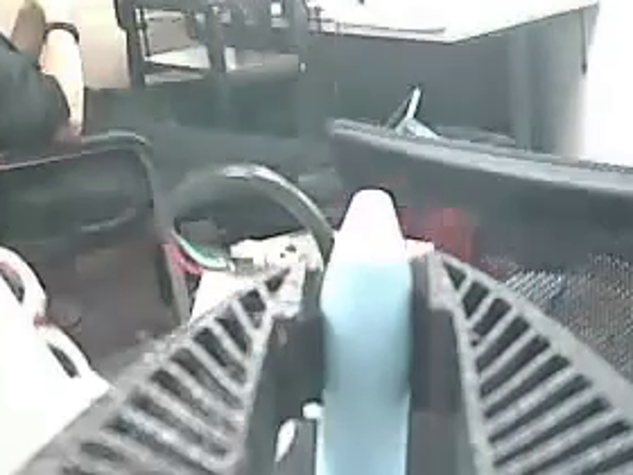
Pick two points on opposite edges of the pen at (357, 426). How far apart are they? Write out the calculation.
Real size ~ 1.1 cm
Endpoints: (319, 425), (407, 428)
Apparent size = sqrt((407 - 319)**2 + (428 - 425)**2) = 88 px
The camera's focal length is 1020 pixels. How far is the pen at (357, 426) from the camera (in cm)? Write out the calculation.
Distance = focal length * real size / apparent size = 1020 * 1.1 / 88 = 12.8 cm
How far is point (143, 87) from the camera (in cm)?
294.1
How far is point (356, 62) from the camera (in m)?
2.835
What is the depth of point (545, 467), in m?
0.090
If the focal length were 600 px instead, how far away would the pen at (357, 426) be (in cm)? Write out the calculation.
Distance = focal length * real size / apparent size = 600 * 1.1 / 88 = 7.5 cm
